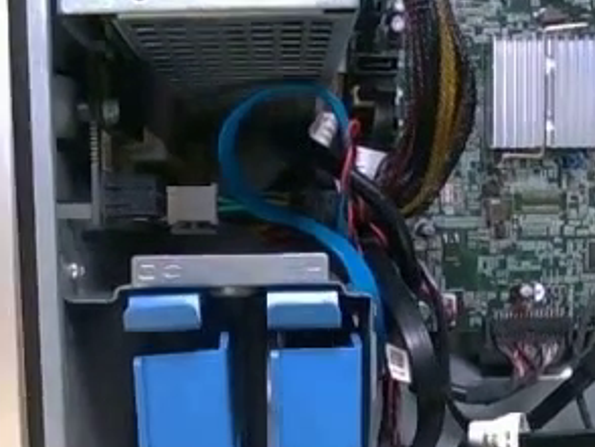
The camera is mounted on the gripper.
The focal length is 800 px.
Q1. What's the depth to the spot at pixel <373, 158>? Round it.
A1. Its depth is about 28 cm.

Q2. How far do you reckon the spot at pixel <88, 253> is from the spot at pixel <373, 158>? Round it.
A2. approx 12 cm

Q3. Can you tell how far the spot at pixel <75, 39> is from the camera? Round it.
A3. About 18 cm from the camera.

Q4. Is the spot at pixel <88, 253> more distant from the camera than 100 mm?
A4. yes

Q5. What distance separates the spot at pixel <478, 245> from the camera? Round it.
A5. That's 32 cm.

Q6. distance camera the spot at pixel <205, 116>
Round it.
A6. Around 26 cm.

